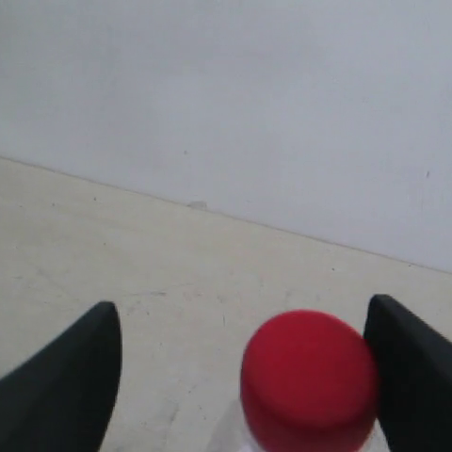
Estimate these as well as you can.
With respect to the gripper tips, the lateral displacement of the red cap is 0.007 m to the right.
